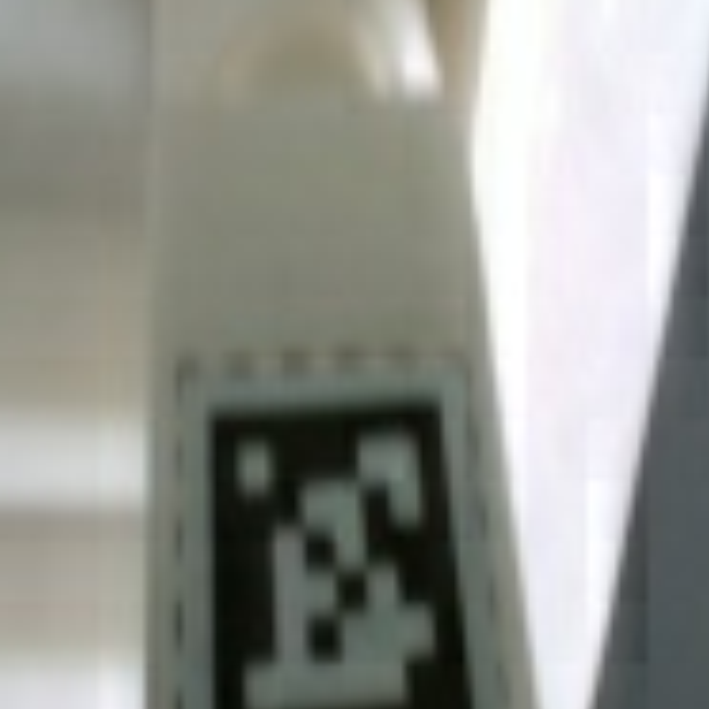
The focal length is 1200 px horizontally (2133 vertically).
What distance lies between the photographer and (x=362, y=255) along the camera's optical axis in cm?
11.2

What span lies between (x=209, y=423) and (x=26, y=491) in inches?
2.02

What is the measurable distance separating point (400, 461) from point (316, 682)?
0.01 meters

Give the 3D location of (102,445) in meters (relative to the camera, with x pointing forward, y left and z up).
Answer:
(0.145, 0.030, -0.006)

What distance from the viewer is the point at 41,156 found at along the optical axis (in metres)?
0.16

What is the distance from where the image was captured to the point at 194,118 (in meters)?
0.12

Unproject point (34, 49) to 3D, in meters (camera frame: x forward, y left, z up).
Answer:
(0.155, 0.041, 0.022)

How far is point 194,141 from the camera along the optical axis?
117mm

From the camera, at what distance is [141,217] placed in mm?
164

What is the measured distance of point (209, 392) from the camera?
0.342 feet

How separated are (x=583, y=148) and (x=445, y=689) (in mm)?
56

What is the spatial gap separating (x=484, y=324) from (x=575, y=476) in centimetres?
4.9

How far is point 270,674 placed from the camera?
0.09 m

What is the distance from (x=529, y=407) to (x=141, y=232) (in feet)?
0.18

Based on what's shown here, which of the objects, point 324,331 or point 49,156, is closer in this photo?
point 324,331

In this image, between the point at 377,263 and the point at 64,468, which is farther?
the point at 64,468

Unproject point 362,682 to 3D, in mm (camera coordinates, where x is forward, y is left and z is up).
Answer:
(93, -1, -14)

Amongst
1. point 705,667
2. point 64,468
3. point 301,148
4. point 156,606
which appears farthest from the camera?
point 705,667

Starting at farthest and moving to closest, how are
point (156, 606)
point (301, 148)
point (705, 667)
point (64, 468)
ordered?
point (705, 667)
point (64, 468)
point (301, 148)
point (156, 606)

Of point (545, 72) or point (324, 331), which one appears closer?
point (324, 331)

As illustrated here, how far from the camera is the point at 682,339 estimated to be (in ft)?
0.61

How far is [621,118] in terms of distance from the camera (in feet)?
0.45

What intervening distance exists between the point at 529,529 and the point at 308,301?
0.06 m
